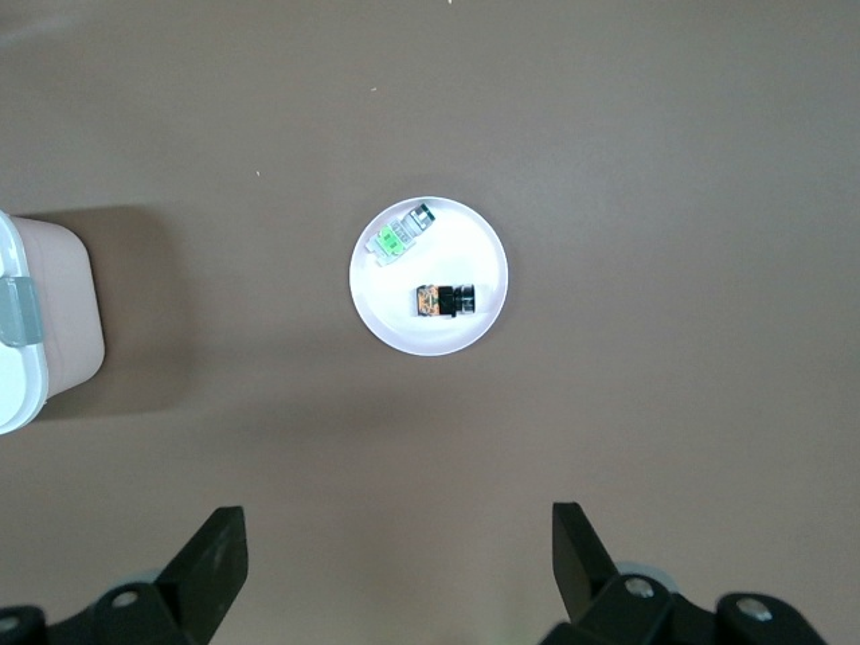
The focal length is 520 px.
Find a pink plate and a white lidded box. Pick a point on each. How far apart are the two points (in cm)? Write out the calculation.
Pink plate: at (470, 250), depth ≈ 61.6 cm
White lidded box: at (46, 321), depth ≈ 52.4 cm
Gap in the image plane ≈ 44.6 cm
Depth gap = 61.6 - 52.4 = 9.2 cm
Straight-line distance = sqrt(gap in the image plane^2 + depth gap^2) = sqrt(44.6^2 + 9.2^2) = 45.5 cm
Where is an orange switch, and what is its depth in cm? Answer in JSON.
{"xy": [444, 297], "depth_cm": 61.6}
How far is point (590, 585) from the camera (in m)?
0.114
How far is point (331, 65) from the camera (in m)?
0.595
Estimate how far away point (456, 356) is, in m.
0.636
